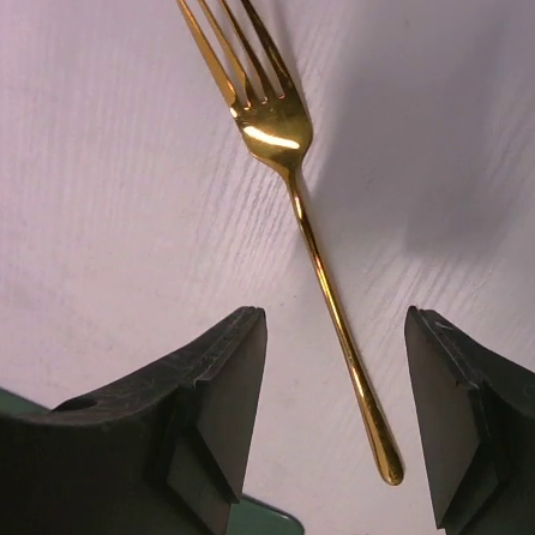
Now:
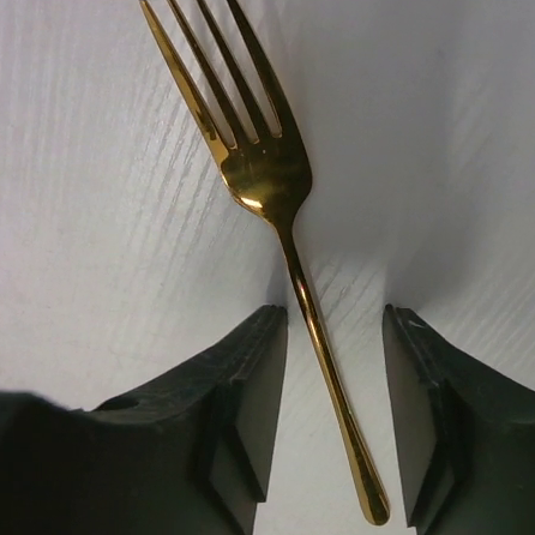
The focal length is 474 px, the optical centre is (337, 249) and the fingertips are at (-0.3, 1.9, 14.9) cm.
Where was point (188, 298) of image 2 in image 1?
[217, 246]
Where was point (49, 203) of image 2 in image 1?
[113, 162]
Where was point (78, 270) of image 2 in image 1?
[133, 220]
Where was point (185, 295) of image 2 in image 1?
[214, 243]
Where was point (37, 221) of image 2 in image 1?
[104, 177]
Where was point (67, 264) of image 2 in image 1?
[125, 215]
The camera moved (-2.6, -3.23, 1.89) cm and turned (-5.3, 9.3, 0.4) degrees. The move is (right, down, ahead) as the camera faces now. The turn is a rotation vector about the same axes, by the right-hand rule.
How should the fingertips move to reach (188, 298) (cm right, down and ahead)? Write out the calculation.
Same point in image 1: (217, 246)
Lens distortion: small
With the camera's turn undone = (217, 246) rotated by (5.3, -9.3, -0.4) degrees = (130, 202)
Disparity in y = 202 - 298 = -96 px
Pixels from centre = 202 - 249 = -47 px
Depth = (focal length * move down - pixels from centre * move ahead) / disparity = (474 * (-3.23) - (-47) * 1.89) / (-96) = (-1531.02 - (-88.83)) / (-96) = -1442.19 / (-96) = 15.0 cm
Right of the camera = (x - centre x) * depth / focal length = (188 - 337) * 15.0 / 474 = -4.7 cm
Down from the camera = (y - centre y) * depth / focal length = (298 - 249) * 15.0 / 474 = 1.6 cm
From the fingertips = (right, down, depth) - fingertips = (-4.7, 1.6, 15.0) - (-0.3, 1.9, 14.9) = (-4.4, -0.3, 0.1) cm
Would closing now pinch that exact spot? maybe
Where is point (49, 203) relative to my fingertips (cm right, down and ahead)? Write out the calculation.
Same point in image 1: (113, 162)
Lens distortion: small
With the camera's turn undone = (113, 162) rotated by (5.3, -9.3, -0.4) degrees = (2, 107)
Disparity in y = 107 - 203 = -96 px
Pixels from centre = 107 - 249 = -142 px
Depth = (focal length * move down - pixels from centre * move ahead) / disparity = (474 * (-3.23) - (-142) * 1.89) / (-96) = (-1531.02 - (-268.38)) / (-96) = -1262.64 / (-96) = 13.2 cm
Right of the camera = (x - centre x) * depth / focal length = (49 - 337) * 13.2 / 474 = -8.0 cm
Down from the camera = (y - centre y) * depth / focal length = (203 - 249) * 13.2 / 474 = -1.3 cm
From the fingertips = (right, down, depth) - fingertips = (-8.0, -1.3, 13.2) - (-0.3, 1.9, 14.9) = (-7.7, -3.2, -1.7) cm
Would closing now pinch that exact spot? no
